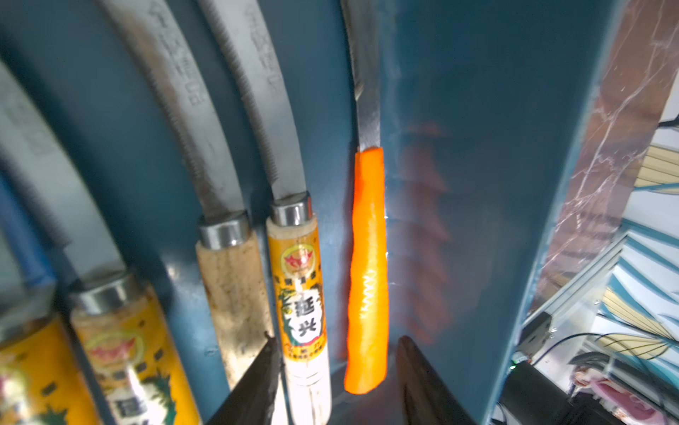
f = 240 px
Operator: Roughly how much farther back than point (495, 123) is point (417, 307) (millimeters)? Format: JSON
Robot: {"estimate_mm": 68}
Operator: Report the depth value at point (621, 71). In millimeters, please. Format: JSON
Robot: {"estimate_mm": 211}
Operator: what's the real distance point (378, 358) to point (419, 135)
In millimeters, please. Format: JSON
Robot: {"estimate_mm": 129}
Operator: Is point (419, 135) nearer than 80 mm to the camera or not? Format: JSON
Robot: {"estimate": false}
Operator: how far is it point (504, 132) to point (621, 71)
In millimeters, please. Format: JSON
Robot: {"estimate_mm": 256}
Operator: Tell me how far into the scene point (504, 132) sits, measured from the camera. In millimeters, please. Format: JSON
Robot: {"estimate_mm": 77}
